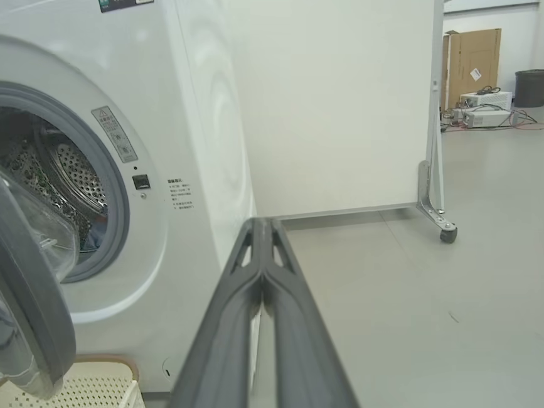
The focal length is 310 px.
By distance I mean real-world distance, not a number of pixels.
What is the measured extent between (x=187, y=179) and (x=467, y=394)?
637 millimetres

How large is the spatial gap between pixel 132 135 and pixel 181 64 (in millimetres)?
114

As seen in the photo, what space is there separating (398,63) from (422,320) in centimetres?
72.6

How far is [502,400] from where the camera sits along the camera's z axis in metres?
0.550

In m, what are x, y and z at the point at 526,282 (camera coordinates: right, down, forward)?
(0.665, 0.205, 0.824)

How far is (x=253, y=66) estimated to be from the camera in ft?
3.130

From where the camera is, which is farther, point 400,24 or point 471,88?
point 471,88

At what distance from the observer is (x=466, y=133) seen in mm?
2235

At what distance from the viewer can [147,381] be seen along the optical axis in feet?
1.898

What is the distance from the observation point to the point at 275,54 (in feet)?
3.087

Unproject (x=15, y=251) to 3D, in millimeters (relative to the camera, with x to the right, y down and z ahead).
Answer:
(-203, 37, 224)

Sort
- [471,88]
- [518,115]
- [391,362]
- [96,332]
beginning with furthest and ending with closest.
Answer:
1. [471,88]
2. [518,115]
3. [391,362]
4. [96,332]

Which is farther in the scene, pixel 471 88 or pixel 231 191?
pixel 471 88

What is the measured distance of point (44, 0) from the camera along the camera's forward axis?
1.073 ft

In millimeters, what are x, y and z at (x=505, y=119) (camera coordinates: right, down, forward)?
(1670, -604, 2324)

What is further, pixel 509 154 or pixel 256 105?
pixel 509 154

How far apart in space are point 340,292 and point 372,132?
0.530 meters

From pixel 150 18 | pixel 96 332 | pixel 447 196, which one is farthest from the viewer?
pixel 447 196

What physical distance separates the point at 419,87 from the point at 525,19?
2522 millimetres

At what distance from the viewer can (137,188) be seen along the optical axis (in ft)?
1.426

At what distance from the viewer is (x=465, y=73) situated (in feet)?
9.076

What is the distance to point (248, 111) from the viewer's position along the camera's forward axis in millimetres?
1008

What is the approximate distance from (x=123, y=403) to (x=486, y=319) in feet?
2.579
